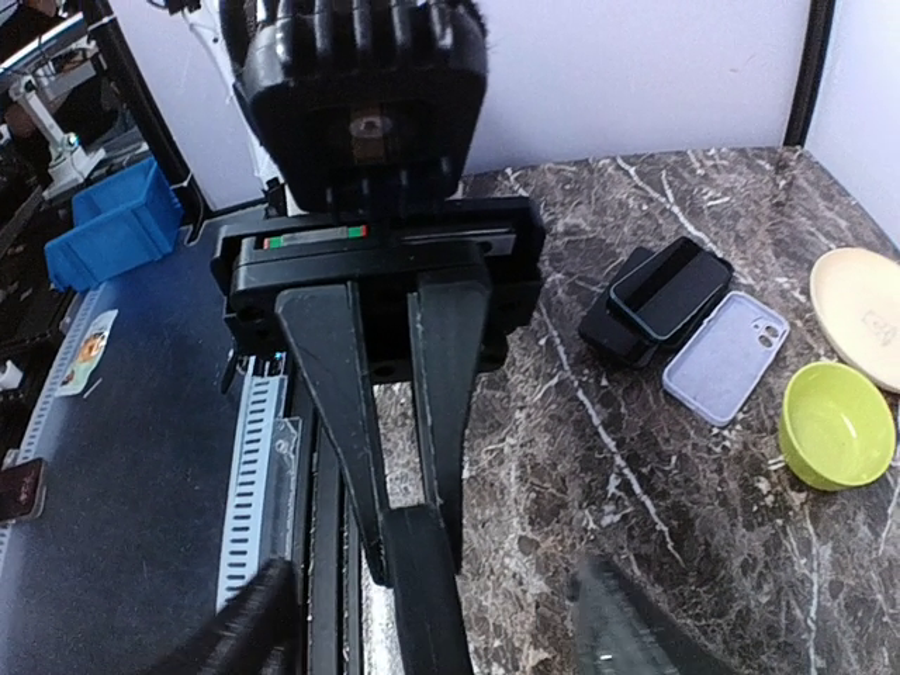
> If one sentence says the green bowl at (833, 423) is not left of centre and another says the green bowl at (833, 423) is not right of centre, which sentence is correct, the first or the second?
The first.
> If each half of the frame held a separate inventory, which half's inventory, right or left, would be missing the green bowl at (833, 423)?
Left.
